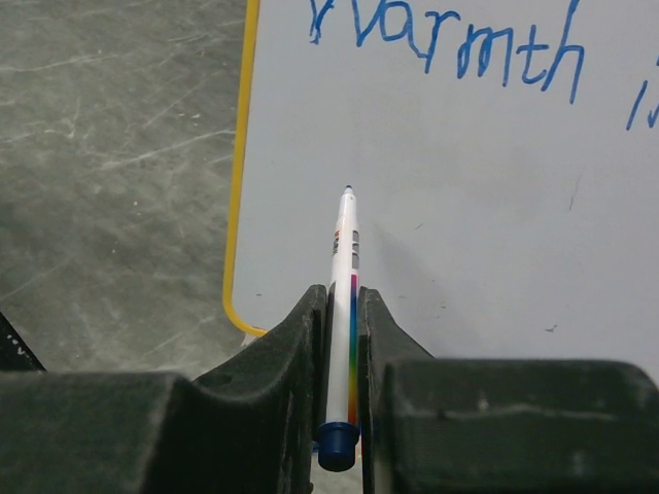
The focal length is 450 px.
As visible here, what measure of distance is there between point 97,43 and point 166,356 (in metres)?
0.327

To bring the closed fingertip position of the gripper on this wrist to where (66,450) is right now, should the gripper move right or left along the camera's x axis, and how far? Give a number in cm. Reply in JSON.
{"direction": "left", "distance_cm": 2.5}

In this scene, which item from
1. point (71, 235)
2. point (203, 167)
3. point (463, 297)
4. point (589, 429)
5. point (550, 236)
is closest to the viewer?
point (589, 429)

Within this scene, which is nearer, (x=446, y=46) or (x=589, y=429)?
(x=589, y=429)

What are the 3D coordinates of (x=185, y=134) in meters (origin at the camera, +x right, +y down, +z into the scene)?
(-0.127, -0.101, 0.408)

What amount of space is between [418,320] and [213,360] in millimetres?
146

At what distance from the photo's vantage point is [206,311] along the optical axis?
0.336 meters

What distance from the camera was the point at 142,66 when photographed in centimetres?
44.3

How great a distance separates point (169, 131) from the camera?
1.341 ft

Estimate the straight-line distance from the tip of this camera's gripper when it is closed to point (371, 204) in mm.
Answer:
118

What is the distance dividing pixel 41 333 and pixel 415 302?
0.259 m

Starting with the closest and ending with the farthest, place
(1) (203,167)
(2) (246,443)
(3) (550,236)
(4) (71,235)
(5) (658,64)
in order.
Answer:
(2) (246,443) → (5) (658,64) → (3) (550,236) → (4) (71,235) → (1) (203,167)

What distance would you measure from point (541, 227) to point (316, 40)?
0.161m

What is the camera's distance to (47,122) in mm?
405

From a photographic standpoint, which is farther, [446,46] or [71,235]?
[71,235]

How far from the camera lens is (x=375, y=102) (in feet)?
0.773

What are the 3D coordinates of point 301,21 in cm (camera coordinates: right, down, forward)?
(-1.4, -11.4, 22.6)

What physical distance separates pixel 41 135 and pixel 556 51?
40.5cm

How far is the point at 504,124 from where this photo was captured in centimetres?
23.0

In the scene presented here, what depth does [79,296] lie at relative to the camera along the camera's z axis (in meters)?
0.336

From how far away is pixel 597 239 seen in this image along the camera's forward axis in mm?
247

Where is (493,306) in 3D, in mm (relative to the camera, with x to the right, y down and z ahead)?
(103, 37, 273)

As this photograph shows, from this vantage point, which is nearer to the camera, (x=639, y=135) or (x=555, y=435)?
(x=555, y=435)

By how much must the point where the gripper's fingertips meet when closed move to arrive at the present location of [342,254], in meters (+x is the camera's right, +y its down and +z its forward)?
(-0.001, -0.015, 0.012)

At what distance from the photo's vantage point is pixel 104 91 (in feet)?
1.397

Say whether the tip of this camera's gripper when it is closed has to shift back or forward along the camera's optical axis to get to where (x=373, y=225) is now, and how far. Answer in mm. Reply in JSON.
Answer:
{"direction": "forward", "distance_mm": 113}

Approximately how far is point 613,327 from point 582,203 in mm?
88
